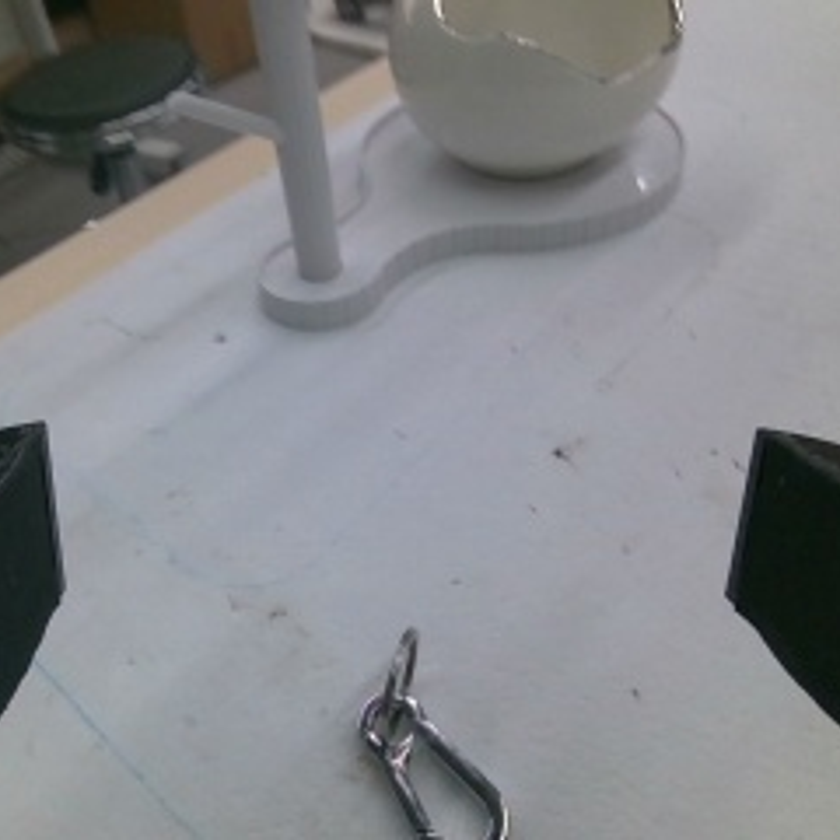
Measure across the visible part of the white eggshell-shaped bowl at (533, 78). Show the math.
Real size ≈ 11.9 cm
Edge pixels: (397, 89), (663, 89)
Size in the image = 663 - 397 = 266 px
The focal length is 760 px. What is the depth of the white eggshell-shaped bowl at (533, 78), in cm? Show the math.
Depth = focal length * real size / size in the image = 760 * 11.9 / 266 = 34.0 cm
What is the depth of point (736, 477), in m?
0.253
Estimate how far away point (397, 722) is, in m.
0.209
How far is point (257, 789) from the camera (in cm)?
20.1
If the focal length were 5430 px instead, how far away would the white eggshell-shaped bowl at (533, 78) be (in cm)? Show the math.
Depth = focal length * real size / size in the image = 5430 * 11.9 / 266 = 242.9 cm
